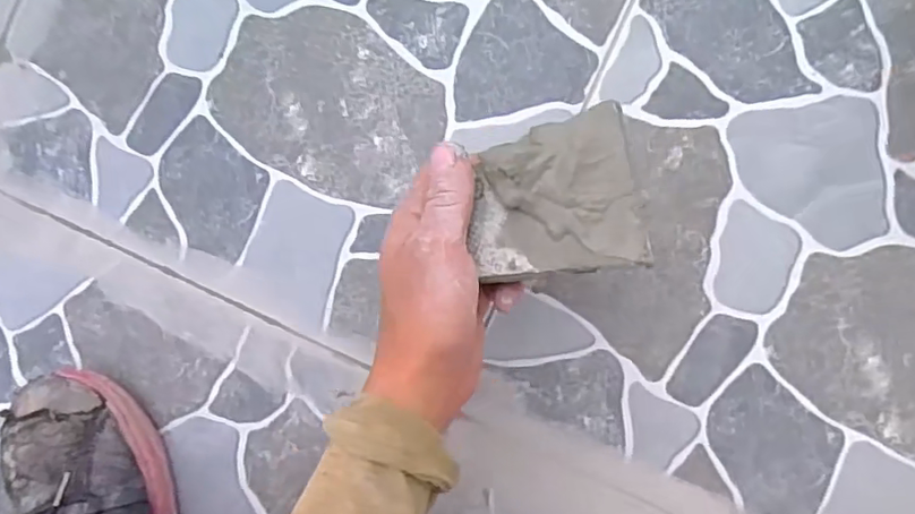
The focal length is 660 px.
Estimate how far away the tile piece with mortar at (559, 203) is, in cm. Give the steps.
Edge pixels: (468, 235), (643, 205)
Physical size ≈ 8.7 cm
Apparent size = √((643 − 468)² + (235 − 205)²) = 178 px
Distance from the camera = focal length × physical size / apparent size = 660 × 8.7 / 178 = 32.3 cm
